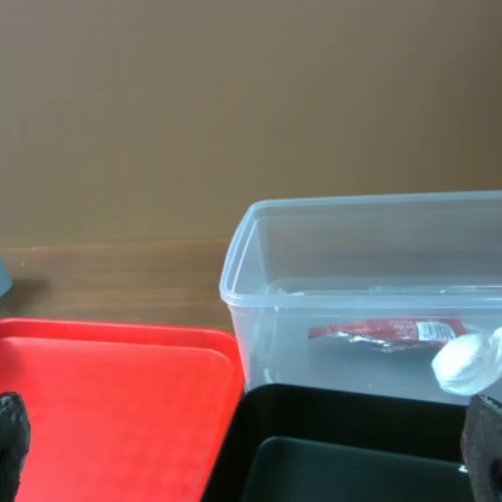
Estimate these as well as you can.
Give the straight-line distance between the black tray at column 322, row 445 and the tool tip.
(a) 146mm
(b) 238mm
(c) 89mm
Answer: b
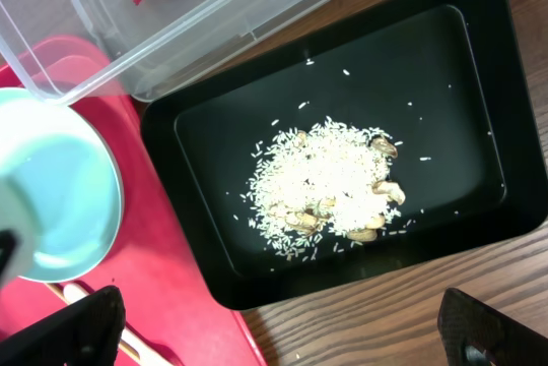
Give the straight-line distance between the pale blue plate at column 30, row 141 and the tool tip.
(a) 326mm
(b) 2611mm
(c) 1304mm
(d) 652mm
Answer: a
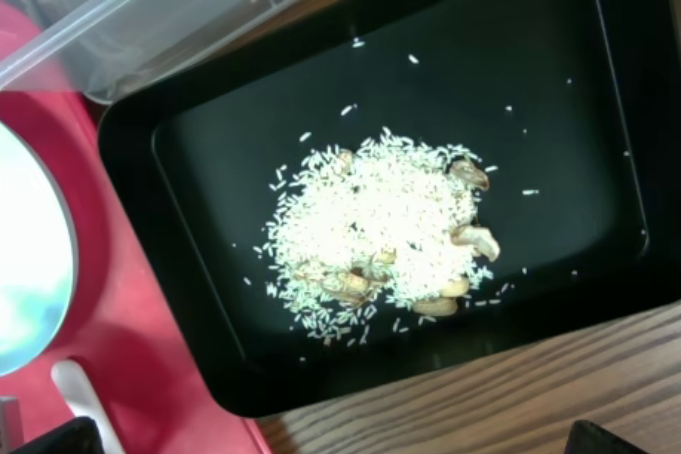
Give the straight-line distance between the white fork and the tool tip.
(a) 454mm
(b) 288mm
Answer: b
